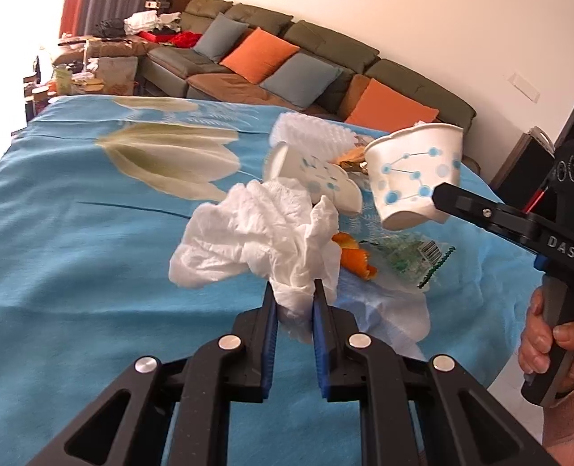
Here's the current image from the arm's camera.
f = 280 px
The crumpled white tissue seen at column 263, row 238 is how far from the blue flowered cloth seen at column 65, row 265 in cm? 12.1 cm.
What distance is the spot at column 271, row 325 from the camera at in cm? 9.0 cm.
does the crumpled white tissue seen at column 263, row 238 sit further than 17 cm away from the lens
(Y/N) N.
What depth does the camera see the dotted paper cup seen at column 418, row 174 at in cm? 17.9 cm.
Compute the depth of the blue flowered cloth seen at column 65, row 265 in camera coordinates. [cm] 12.3 cm.
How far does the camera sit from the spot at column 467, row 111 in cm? 116.9 cm.
